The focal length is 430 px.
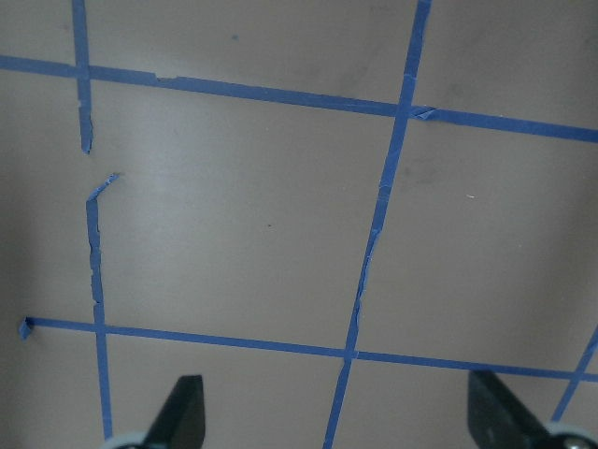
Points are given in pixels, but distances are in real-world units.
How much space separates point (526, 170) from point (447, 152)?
68mm

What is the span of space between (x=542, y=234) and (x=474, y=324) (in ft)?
0.342

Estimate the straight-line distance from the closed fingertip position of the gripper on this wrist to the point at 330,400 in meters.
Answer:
0.319

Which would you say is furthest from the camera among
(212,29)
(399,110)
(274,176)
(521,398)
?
(521,398)

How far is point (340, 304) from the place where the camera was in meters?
0.404

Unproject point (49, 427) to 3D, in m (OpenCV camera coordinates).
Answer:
(-0.274, 0.220, 0.470)

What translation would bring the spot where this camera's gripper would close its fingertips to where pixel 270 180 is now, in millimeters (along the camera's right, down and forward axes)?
(-36, -95, 195)

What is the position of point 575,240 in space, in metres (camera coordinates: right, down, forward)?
(0.239, 0.013, 0.377)

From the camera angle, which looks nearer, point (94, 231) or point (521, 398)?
point (94, 231)

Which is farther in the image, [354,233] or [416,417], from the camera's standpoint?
[416,417]

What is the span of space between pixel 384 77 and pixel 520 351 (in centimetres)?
29.9

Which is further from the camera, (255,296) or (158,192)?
(255,296)

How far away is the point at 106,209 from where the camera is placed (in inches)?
14.39

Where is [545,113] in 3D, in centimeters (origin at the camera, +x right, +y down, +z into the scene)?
(18.8, -8.6, 33.3)

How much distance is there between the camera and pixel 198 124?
33.7 cm

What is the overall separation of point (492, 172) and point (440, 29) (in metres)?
0.120

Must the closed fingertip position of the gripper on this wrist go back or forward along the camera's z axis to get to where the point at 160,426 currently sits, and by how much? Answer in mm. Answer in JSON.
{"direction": "back", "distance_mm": 44}

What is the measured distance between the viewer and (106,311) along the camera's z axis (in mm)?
408

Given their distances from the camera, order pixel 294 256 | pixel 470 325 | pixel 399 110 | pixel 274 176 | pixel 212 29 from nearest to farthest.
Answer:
pixel 212 29 → pixel 399 110 → pixel 274 176 → pixel 294 256 → pixel 470 325

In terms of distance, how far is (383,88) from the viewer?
0.326 m

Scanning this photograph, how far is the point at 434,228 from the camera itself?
37.2cm

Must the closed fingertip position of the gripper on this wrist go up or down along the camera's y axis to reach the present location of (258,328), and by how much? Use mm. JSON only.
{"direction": "down", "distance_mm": 41}

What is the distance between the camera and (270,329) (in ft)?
1.365

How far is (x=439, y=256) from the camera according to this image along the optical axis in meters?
0.383

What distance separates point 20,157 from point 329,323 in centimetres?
30.0

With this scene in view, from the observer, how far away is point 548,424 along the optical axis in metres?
0.465

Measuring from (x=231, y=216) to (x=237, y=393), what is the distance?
0.198 metres
